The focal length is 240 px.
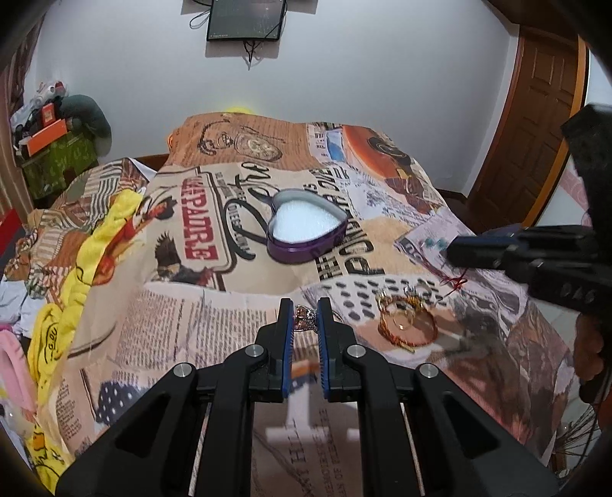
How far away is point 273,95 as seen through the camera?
3.851 ft

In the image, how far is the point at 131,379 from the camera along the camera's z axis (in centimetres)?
12.7

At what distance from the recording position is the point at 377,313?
19.8 cm

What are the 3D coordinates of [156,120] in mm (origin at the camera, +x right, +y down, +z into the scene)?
(-931, -780, 1081)

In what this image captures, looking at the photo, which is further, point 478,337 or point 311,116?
point 311,116

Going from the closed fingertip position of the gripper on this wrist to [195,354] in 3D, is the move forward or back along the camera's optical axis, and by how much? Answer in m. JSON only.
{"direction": "forward", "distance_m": 0.030}

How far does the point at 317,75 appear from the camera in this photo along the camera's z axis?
112.7 cm

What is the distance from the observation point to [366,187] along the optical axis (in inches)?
16.57

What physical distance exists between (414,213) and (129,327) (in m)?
0.45

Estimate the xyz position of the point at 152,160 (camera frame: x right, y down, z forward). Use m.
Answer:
(-0.601, -0.336, 0.728)

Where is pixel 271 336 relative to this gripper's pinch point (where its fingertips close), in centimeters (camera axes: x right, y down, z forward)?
(-1.4, 0.2, -3.9)

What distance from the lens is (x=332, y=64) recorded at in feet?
3.55

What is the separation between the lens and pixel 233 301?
215 millimetres

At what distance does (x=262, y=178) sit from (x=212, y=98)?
1.12m

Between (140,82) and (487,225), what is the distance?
2.85m

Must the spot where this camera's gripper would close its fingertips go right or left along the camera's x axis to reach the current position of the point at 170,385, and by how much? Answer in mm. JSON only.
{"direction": "left", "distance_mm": 44}

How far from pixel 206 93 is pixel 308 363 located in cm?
146.4

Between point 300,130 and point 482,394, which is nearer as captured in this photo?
point 482,394

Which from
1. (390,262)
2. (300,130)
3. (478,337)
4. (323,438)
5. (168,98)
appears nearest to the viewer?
(323,438)

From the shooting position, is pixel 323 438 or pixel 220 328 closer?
pixel 323 438

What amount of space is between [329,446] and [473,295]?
246 millimetres

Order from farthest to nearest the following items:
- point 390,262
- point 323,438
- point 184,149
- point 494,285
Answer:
point 184,149, point 494,285, point 390,262, point 323,438

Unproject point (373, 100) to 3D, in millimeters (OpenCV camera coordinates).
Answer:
(442, -956, 1284)

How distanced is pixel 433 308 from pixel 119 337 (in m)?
0.31

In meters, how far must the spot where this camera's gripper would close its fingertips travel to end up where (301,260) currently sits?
0.14

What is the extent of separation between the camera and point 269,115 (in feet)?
4.14

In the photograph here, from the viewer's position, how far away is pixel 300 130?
2.436 feet
